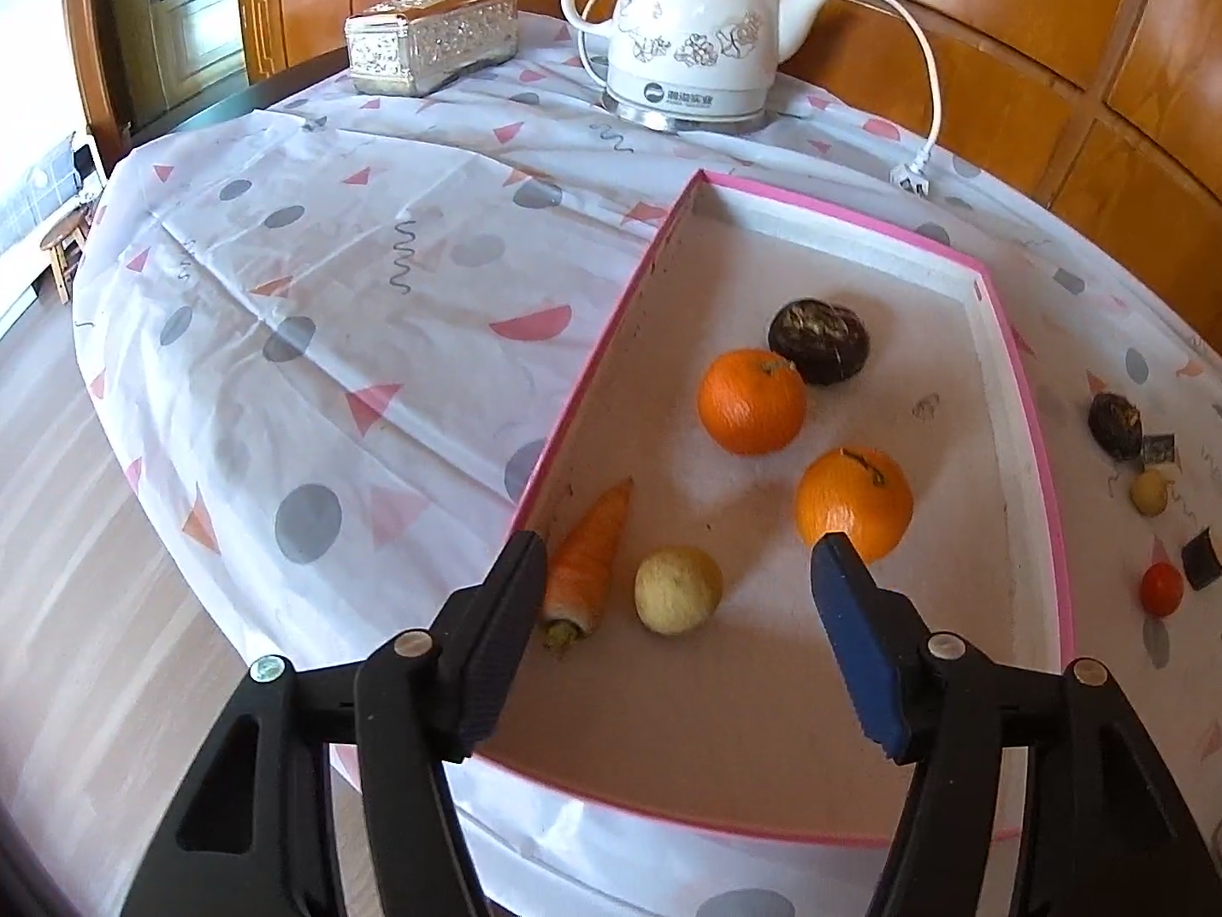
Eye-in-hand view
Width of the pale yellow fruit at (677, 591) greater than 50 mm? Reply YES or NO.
NO

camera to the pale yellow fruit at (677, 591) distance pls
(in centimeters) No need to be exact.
about 14 cm

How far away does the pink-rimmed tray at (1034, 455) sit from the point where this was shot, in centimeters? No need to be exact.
about 19 cm

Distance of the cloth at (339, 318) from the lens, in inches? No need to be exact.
about 9 in

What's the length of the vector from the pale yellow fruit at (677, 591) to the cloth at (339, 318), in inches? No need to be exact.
about 8 in

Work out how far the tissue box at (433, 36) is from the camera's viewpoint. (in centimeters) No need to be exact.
about 39 cm

